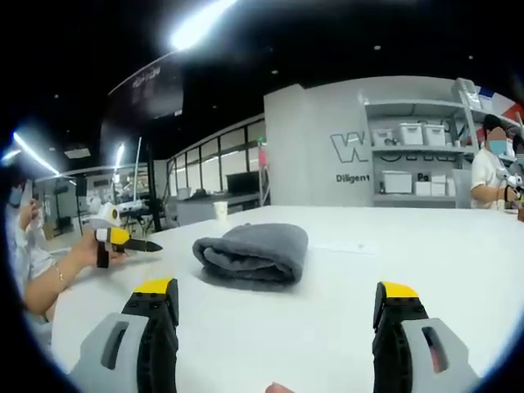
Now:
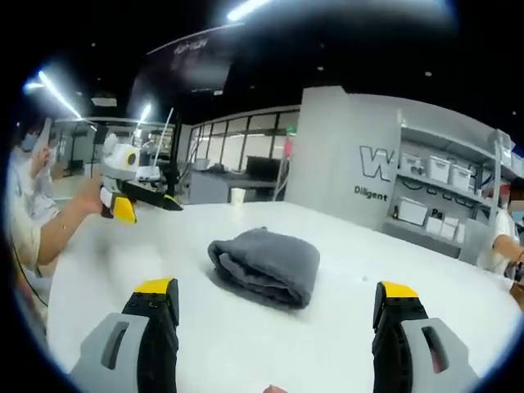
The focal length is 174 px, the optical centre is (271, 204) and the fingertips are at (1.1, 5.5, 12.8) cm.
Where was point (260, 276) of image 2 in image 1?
[245, 259]
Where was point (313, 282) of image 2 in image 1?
[302, 254]
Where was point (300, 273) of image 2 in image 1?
[284, 246]
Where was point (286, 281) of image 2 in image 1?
[271, 256]
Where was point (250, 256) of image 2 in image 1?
[231, 243]
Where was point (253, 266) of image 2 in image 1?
[236, 251]
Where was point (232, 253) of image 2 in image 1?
[215, 245]
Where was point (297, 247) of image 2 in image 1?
[279, 228]
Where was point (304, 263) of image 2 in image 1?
[288, 238]
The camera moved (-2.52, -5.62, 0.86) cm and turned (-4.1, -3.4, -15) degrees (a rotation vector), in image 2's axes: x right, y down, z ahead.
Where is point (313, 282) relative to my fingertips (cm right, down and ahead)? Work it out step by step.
Match in image 1: (302, 254)
Lens distortion: too large to triangulate
Estimated depth ≈ 26.2 cm
Right of the camera ≈ 6.8 cm
Down from the camera ≈ 12.8 cm
From the fingertips = (right, down, depth) - fingertips = (6.8, 12.8, 26.2) - (1.1, 5.5, 12.8) = (5.7, 7.3, 13.4) cm
Would closing now pinch that exact spot? no
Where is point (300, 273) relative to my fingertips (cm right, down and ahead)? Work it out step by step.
Match in image 1: (284, 246)
Lens distortion: too large to triangulate
Estimated depth ≈ 25.4 cm
Right of the camera ≈ 4.4 cm
Down from the camera ≈ 10.8 cm
From the fingertips = (right, down, depth) - fingertips = (4.4, 10.8, 25.4) - (1.1, 5.5, 12.8) = (3.3, 5.3, 12.6) cm
Would closing now pinch that exact spot? no
